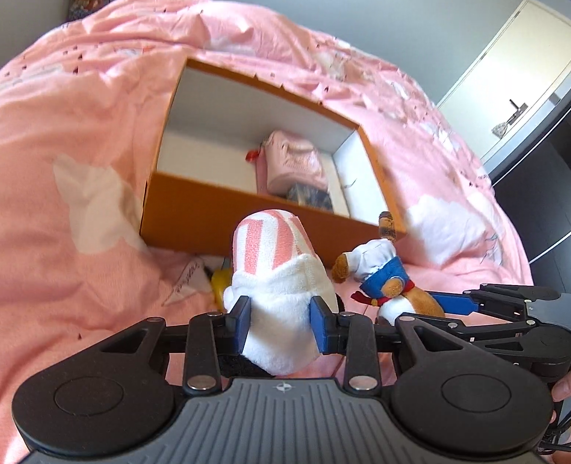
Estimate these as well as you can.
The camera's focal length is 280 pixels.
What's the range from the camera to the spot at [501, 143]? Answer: 1.643 meters
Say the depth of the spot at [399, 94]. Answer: 1.079 meters
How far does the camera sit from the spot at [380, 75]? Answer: 1.139 meters
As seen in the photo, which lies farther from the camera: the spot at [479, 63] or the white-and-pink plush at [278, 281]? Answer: the spot at [479, 63]
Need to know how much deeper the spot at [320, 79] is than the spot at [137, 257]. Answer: 0.382 meters
